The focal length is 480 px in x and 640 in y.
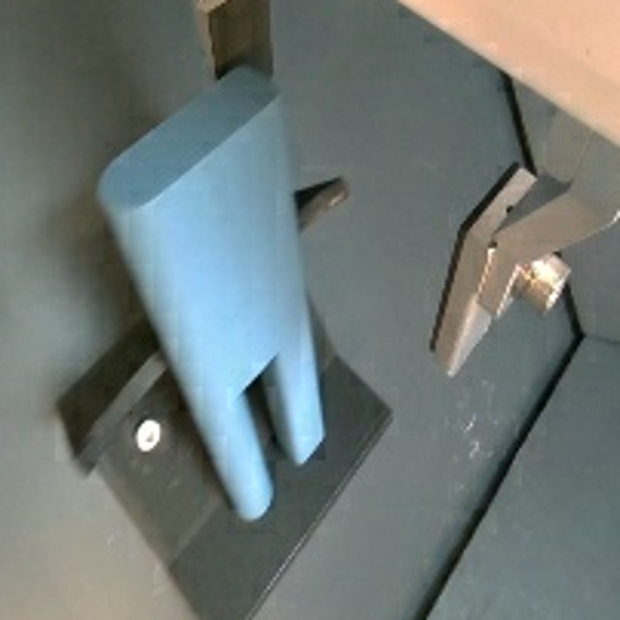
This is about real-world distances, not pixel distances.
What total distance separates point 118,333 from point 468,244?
163 mm

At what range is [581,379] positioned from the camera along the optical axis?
0.385 meters

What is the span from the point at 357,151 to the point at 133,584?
209 mm

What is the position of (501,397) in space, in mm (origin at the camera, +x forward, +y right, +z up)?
(360, 146, -50)

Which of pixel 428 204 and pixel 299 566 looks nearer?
pixel 299 566

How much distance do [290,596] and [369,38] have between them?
0.814ft

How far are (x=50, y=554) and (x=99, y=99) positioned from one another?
14.9cm

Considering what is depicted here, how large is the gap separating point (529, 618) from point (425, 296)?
0.174 m

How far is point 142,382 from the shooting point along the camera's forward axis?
0.163 metres

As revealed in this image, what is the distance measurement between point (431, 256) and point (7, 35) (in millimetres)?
244

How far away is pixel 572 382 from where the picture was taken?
1.259ft

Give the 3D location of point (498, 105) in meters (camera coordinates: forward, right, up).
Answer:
(0.349, 0.139, 0.113)

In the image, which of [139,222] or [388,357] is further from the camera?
[388,357]

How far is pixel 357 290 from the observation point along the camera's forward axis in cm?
28.6

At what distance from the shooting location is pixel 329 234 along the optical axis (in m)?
0.275

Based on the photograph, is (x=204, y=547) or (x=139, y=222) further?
(x=204, y=547)

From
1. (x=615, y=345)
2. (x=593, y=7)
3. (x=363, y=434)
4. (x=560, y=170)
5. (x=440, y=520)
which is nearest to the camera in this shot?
(x=593, y=7)

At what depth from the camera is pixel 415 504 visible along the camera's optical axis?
0.316 meters

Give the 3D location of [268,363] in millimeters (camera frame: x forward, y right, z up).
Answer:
(189, -16, -16)

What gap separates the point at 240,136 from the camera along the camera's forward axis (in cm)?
12.7

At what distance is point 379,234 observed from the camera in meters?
0.293

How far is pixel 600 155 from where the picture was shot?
3.54 inches

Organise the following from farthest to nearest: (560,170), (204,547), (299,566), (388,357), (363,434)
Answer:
(388,357), (299,566), (363,434), (204,547), (560,170)
